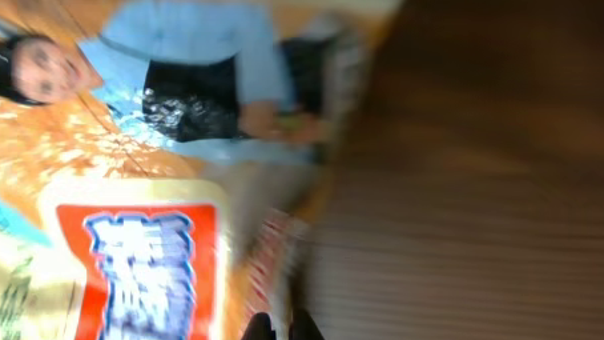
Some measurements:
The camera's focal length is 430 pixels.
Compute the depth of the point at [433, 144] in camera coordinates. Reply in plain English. Estimated at 156mm.
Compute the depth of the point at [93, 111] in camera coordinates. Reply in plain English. Estimated at 134mm.
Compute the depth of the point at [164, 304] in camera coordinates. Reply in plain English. Estimated at 139mm.
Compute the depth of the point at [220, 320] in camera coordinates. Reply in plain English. Estimated at 140mm.
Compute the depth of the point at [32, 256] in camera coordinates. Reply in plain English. Estimated at 142mm.
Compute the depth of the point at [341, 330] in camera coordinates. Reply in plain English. Estimated at 159mm.
